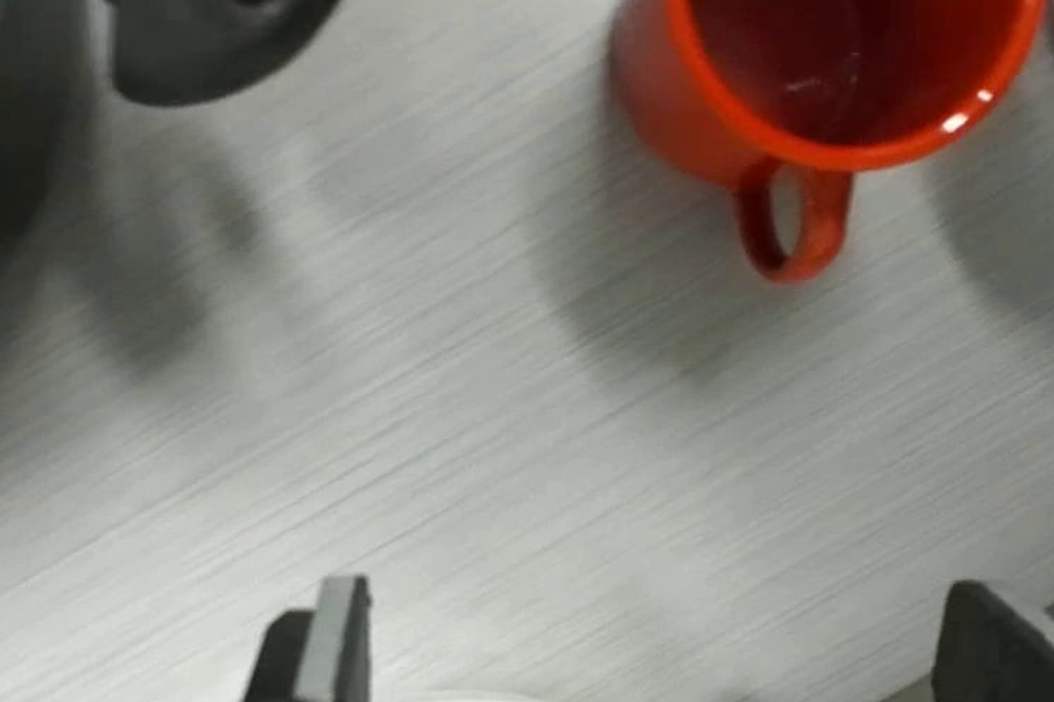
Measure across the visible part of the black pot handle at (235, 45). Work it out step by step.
Physical span ~ 4.0 cm
Edge pixels: (114, 45), (306, 45)
Span in pixels = 306 - 114 = 192 px
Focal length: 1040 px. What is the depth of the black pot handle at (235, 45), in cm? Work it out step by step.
Depth = focal length * physical span / span in pixels = 1040 * 4.0 / 192 = 21.7 cm
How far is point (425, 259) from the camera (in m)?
0.325
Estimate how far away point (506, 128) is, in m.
0.319
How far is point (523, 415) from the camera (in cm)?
33.7
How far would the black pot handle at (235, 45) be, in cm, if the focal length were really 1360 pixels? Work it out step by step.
Depth = focal length * physical span / span in pixels = 1360 * 4.0 / 192 = 28.3 cm
